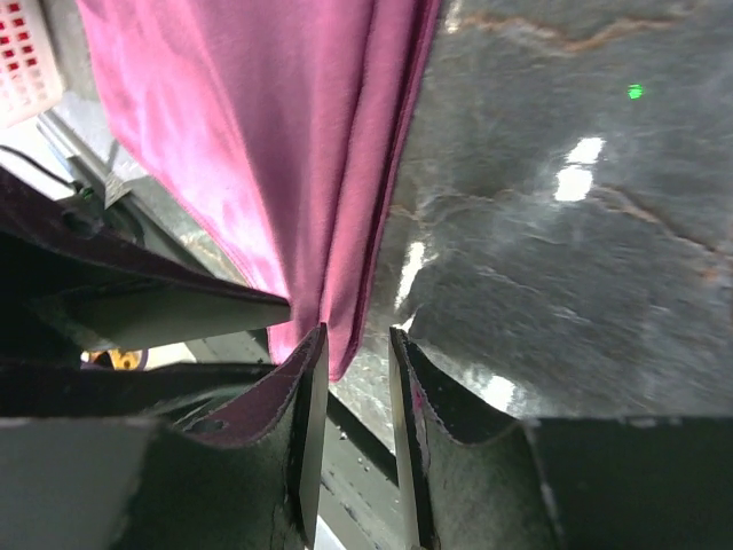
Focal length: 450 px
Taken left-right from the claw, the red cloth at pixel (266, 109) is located 32 millimetres to the left.
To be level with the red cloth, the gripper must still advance 64 millimetres.
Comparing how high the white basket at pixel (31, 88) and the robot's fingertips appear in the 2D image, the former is higher.
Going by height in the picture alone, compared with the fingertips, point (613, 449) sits lower.
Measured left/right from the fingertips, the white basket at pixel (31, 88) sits 285 millimetres to the left.
